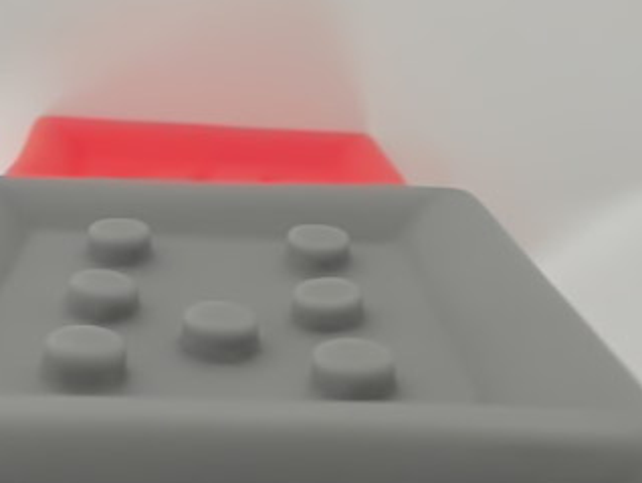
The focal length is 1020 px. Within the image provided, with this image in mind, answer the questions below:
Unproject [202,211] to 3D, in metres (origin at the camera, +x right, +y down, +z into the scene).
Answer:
(-0.012, -0.003, 0.102)

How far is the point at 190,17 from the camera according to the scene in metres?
0.156

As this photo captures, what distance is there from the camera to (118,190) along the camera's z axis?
4.04 inches

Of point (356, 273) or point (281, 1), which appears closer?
point (356, 273)

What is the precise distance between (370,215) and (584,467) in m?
0.044

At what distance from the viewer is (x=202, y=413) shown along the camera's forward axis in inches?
2.52

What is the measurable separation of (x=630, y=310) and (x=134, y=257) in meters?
0.110

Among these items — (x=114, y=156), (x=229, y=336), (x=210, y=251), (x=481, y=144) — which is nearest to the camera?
(x=229, y=336)

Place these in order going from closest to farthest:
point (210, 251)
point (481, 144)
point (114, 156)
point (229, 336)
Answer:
point (229, 336)
point (210, 251)
point (114, 156)
point (481, 144)

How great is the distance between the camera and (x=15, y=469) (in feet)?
0.205

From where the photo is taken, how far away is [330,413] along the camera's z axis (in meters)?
0.066

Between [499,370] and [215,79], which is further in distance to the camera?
[215,79]

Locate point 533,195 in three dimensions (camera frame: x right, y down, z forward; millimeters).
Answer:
(34, -8, 170)

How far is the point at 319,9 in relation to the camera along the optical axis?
0.516 ft

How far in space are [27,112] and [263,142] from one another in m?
0.038

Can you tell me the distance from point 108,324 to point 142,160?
0.067 metres

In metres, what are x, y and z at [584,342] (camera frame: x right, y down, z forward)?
(0.019, 0.007, 0.077)

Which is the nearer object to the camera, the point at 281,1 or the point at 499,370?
the point at 499,370

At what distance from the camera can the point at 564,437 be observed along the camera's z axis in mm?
66

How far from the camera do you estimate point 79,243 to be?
97 millimetres

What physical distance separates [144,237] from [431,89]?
0.080 meters

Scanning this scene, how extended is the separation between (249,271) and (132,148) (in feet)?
0.202

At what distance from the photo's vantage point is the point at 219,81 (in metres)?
0.159
